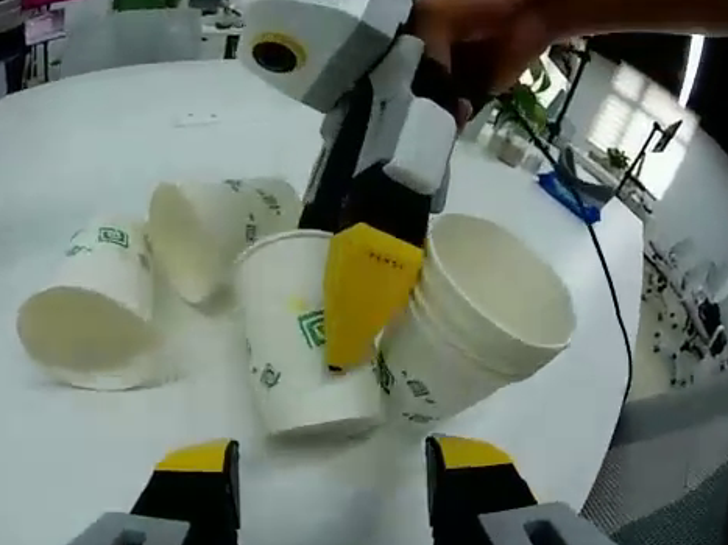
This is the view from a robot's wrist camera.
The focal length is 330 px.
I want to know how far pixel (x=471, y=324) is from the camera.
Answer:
10.4 cm, roughly.
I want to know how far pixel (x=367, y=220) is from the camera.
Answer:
12.7 cm, roughly.
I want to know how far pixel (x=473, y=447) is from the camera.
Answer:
9.3 cm, roughly.
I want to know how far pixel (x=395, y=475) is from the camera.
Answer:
14.8 cm, roughly.
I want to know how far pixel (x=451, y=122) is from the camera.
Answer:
12.5 cm, roughly.
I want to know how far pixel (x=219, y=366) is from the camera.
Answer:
16.1 cm, roughly.
